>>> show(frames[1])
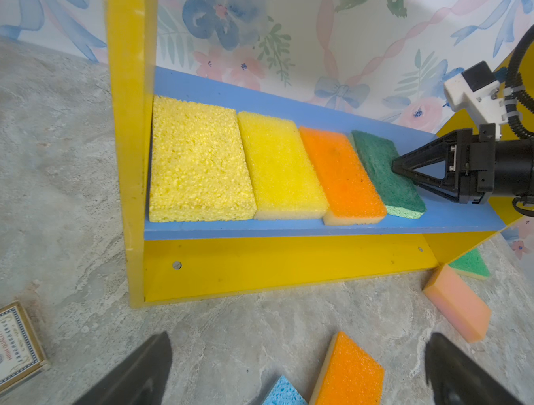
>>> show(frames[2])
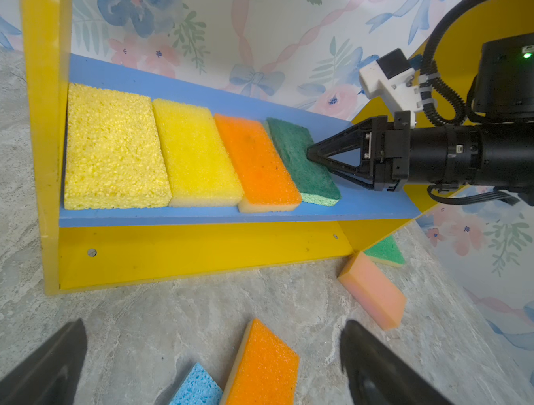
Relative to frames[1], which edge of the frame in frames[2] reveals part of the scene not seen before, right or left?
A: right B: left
A
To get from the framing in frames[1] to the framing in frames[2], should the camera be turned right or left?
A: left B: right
B
